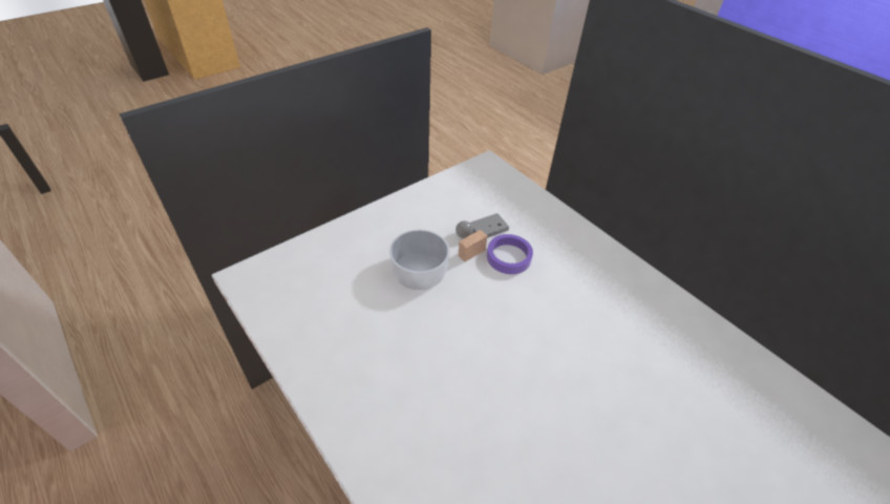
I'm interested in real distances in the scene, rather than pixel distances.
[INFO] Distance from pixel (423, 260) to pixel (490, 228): 17.5 cm
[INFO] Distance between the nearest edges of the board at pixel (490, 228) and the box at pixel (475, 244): 1.1 cm
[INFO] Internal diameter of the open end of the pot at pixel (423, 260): 11.3 cm
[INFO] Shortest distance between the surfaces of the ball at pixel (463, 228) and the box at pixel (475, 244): 1.9 cm
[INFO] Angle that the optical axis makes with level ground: 46°
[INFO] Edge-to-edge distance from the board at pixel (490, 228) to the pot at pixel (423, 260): 10.1 cm
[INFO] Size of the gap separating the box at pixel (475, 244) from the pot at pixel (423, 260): 3.1 cm
